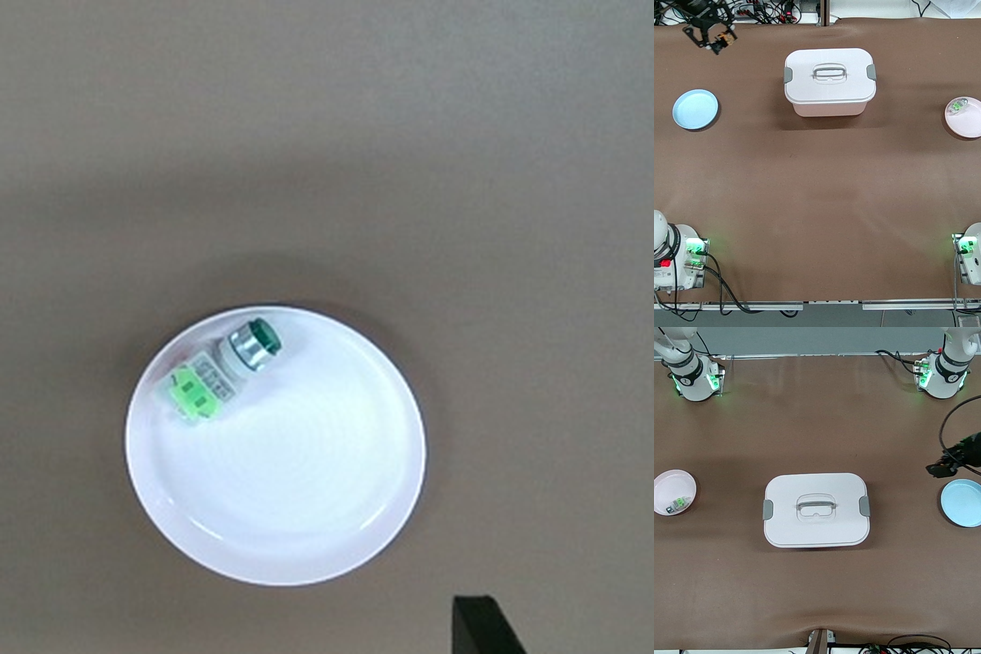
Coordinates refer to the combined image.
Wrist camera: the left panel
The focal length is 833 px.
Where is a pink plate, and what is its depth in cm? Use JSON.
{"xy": [312, 483], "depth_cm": 52.3}
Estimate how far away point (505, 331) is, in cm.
48.7
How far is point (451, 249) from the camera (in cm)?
47.9
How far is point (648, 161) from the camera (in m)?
0.454
